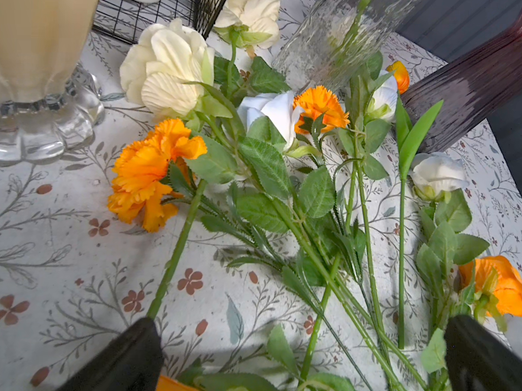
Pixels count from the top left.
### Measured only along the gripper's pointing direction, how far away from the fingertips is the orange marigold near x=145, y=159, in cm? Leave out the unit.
10.1

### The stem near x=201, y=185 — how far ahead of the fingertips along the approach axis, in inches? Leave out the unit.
4.8

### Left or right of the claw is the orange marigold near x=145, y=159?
left

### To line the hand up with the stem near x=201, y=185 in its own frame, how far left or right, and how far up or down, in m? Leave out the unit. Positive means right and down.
-0.071, 0.023

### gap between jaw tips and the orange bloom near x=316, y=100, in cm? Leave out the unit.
23.8

